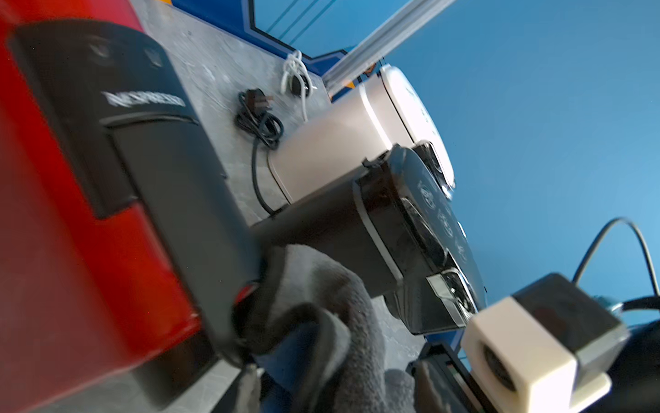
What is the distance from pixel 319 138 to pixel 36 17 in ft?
1.16

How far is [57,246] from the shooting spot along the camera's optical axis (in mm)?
131

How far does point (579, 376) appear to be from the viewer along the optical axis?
0.11 metres

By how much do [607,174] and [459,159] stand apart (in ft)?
0.93

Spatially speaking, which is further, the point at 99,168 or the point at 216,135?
the point at 216,135

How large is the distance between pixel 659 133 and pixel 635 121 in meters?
0.04

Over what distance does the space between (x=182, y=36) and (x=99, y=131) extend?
0.43 m

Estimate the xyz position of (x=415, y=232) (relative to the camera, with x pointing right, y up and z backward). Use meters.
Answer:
(0.077, -0.022, -0.274)

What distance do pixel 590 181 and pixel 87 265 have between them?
79.5 cm

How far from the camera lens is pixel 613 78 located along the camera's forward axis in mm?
578

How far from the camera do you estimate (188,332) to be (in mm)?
127

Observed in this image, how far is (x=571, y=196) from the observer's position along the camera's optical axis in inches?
24.72

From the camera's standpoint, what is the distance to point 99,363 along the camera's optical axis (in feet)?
0.44

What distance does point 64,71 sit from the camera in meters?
0.12

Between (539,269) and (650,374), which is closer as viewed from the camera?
(650,374)

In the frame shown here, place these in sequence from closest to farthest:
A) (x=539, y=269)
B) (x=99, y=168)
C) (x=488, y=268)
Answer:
(x=99, y=168) < (x=539, y=269) < (x=488, y=268)

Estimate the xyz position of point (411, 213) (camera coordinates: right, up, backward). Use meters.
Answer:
(0.072, -0.006, -0.270)

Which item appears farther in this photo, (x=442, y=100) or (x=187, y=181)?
(x=442, y=100)

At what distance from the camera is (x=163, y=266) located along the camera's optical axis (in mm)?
124

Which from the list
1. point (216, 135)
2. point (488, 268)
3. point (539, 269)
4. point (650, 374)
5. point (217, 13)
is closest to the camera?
point (650, 374)

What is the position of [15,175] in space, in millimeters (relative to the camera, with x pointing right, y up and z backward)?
(-129, 12, -130)

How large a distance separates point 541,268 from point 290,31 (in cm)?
73.3

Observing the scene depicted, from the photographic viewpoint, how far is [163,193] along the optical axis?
0.13 metres
